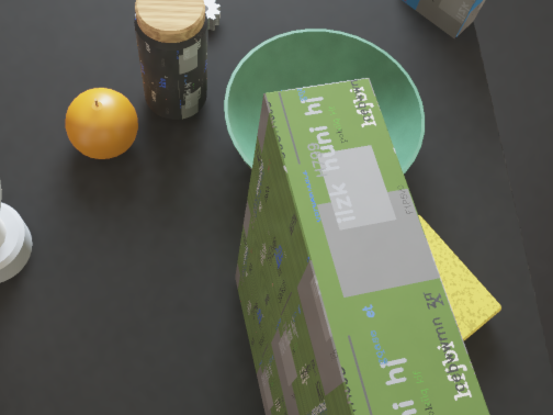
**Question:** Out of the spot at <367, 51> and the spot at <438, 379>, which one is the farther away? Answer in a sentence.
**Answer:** The spot at <367, 51> lies farther out.

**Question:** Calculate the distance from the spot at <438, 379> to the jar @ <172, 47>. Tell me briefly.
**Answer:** Around 37.6 centimeters.

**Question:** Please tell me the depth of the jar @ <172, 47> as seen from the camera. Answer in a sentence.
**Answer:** It's about 53.5 centimeters away.

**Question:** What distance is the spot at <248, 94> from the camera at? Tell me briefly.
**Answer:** Close to 63.0 centimeters.

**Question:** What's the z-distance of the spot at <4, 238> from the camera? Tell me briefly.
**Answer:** Estimated at 53.7 centimeters.

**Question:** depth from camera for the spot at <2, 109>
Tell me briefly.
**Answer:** Roughly 62.8 centimeters.

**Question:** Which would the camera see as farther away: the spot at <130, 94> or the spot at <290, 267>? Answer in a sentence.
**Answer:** The spot at <130, 94> is farther.

